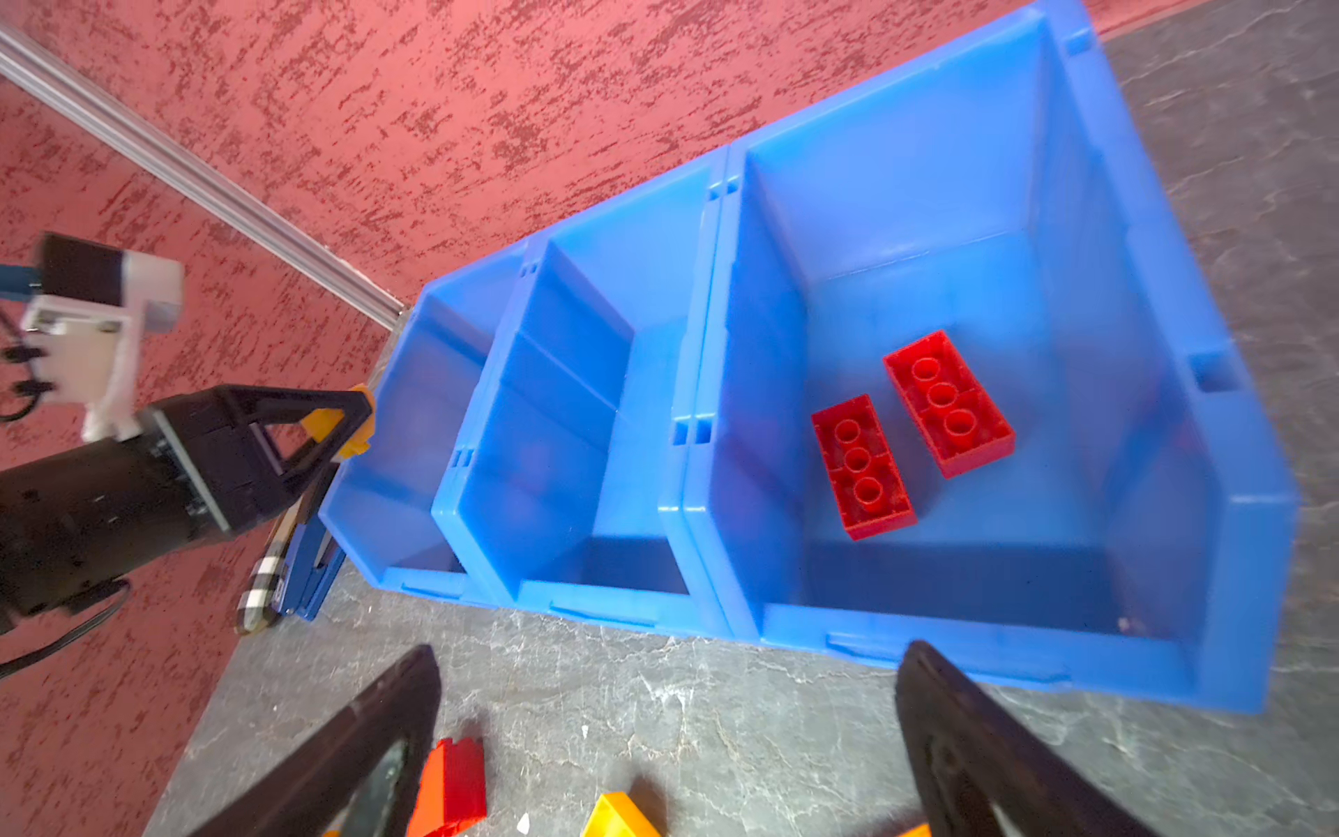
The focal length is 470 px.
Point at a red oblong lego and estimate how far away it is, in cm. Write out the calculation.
Pixel: (964, 428)
Edges: (917, 341), (984, 465)
Apparent size = sqrt((984 - 917)^2 + (465 - 341)^2) = 141 px
Actual size: about 6.6 cm
Distance = focal length * actual size / apparent size = 470 * 6.6 / 141 = 22.0 cm
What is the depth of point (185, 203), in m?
0.600
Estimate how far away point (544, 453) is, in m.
0.309
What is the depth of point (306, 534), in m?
0.489
